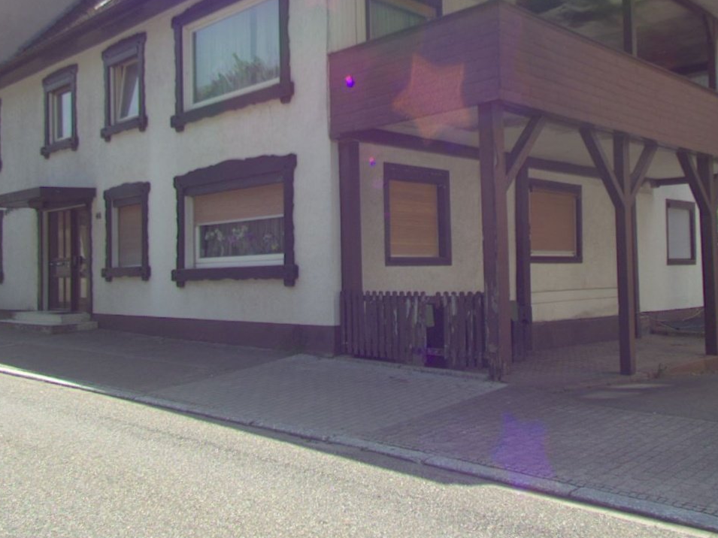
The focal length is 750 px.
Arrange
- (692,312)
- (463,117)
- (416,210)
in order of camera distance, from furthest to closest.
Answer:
(692,312) > (416,210) > (463,117)

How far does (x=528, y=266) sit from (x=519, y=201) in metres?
1.09

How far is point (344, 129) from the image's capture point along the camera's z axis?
9.68 m

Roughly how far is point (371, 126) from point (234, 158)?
2.98 meters

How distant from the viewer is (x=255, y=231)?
12039 millimetres

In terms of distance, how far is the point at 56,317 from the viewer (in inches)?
582

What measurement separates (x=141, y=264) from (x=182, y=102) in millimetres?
2964

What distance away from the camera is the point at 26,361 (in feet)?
37.5

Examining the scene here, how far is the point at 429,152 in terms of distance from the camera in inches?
441

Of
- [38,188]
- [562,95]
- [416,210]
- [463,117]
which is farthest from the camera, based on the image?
[38,188]

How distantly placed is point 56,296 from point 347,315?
9152 mm

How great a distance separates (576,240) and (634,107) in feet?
15.2

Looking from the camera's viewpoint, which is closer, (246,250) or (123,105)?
(246,250)

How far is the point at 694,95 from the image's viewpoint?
456 inches

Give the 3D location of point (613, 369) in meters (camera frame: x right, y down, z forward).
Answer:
(3.79, 1.45, 11.04)

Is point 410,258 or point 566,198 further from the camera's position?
point 566,198

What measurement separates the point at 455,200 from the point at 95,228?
24.4ft

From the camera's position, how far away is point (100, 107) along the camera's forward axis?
579 inches

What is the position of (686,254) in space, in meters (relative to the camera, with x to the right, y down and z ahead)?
(8.07, -0.35, 18.15)

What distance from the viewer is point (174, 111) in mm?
12734

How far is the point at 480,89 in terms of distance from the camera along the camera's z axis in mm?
8082

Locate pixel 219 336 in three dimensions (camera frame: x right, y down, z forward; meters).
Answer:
(-2.16, 1.01, 11.83)

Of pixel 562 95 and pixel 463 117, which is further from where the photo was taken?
pixel 463 117
